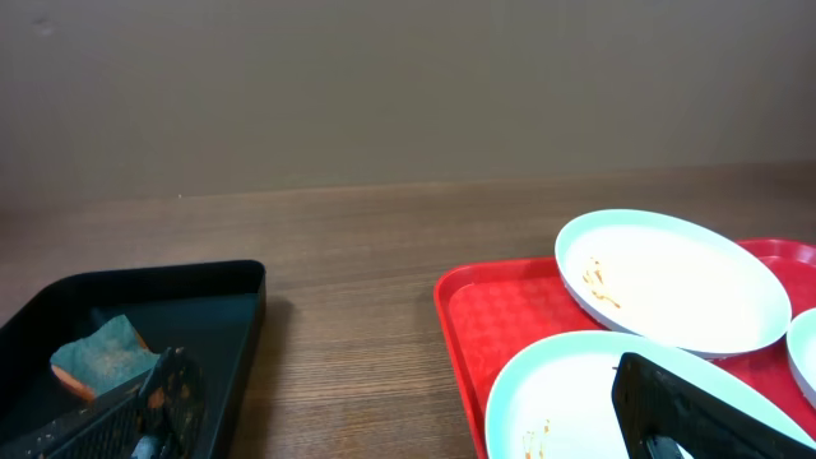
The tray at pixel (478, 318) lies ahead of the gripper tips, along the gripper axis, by 21.6 centimeters.
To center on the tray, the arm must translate right.
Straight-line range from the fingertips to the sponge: 28.4 centimeters.
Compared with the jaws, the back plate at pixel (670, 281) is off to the right.
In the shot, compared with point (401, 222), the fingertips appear lower.
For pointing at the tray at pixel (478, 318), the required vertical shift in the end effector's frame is down.
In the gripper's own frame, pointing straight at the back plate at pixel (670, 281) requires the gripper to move down.
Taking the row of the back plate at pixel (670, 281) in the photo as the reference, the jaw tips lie below it.
